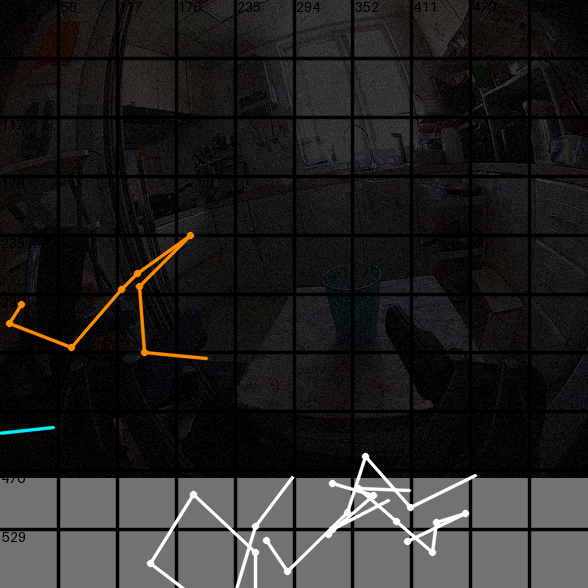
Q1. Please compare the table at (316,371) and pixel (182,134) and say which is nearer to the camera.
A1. The table at (316,371)

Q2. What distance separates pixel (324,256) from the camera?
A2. 1.49 meters

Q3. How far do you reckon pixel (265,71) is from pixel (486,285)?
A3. 2.16 meters

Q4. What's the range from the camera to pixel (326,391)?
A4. 0.36 meters

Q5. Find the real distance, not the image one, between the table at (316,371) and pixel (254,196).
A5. 1.28 meters

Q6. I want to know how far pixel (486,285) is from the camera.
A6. 0.73 meters

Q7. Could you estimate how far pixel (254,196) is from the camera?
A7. 1.50 meters

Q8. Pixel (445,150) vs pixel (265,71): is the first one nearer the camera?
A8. Yes

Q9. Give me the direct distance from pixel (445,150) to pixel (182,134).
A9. 2.38 meters

